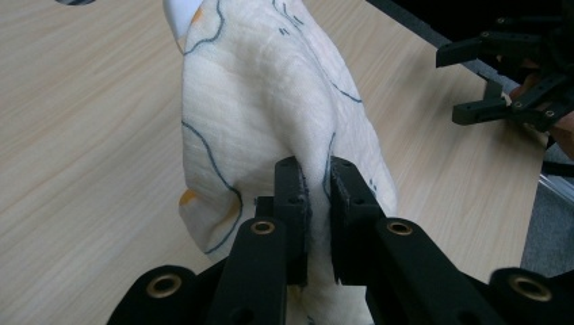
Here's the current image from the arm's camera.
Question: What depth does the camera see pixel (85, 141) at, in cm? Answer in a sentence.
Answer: Along the camera's viewing axis, pixel (85, 141) is 23.5 centimeters out.

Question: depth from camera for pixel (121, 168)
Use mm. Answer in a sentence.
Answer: From where the picture was taken, pixel (121, 168) is about 233 millimeters away.

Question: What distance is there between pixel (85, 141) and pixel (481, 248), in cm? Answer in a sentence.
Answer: A straight line from pixel (85, 141) to pixel (481, 248) would be 36.3 centimeters long.

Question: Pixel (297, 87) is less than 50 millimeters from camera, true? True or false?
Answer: false

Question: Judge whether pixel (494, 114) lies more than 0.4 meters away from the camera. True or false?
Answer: false

